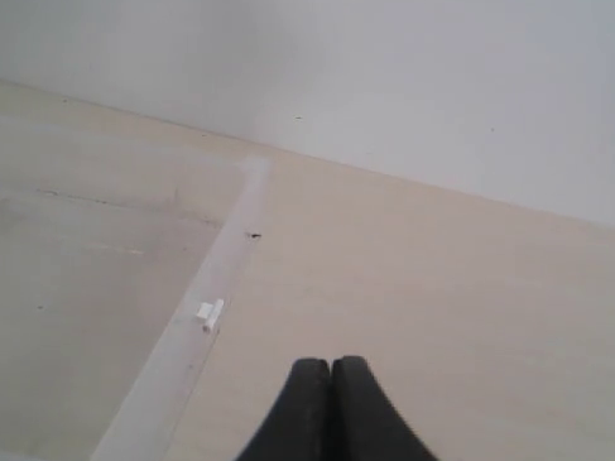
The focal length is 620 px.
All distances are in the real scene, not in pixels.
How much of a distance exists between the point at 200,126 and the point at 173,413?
0.444 m

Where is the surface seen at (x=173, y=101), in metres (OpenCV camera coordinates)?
(-0.154, -0.148, 0.721)

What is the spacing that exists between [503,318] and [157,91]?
0.460 m

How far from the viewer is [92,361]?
0.384 metres

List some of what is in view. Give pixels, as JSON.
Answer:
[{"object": "clear box", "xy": [191, 332]}]

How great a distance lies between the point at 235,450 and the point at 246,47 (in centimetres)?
44.8

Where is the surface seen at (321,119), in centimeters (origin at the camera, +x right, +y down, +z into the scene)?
(1.5, -12.3, 68.9)

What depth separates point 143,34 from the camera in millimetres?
683

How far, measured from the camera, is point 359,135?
690mm

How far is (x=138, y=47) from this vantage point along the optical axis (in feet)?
2.274

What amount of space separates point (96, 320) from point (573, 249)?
454 mm

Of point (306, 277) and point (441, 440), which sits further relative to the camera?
point (306, 277)

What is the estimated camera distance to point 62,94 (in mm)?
750

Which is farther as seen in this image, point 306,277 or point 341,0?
point 341,0

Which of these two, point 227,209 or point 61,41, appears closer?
point 227,209

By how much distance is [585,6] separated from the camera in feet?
1.843

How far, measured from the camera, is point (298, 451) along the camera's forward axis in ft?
0.274

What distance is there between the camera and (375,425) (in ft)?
0.294
